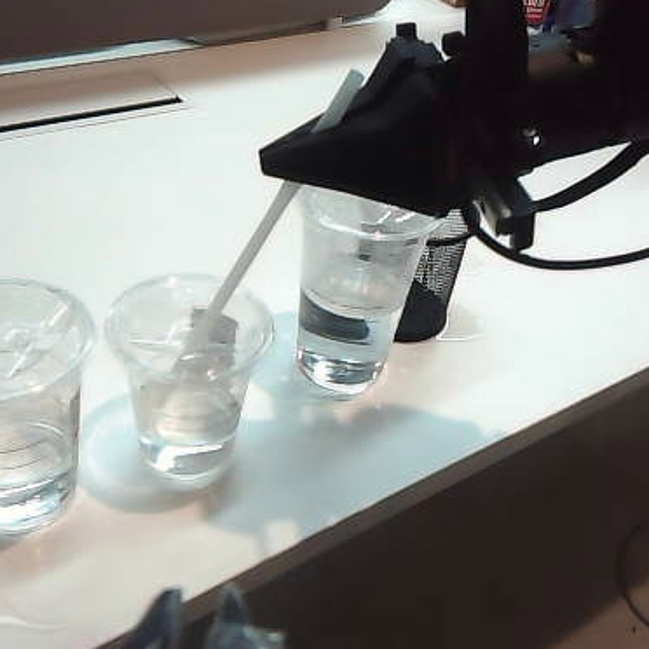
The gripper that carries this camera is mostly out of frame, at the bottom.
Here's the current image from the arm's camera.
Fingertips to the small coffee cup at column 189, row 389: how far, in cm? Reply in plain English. About 35.8 centimetres from the small coffee cup at column 189, row 389.
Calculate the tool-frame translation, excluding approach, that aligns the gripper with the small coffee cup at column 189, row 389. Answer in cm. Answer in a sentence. The sideways and vertical offset from the gripper's axis to the small coffee cup at column 189, row 389 is 4.5 centimetres to the left and 18.2 centimetres down.
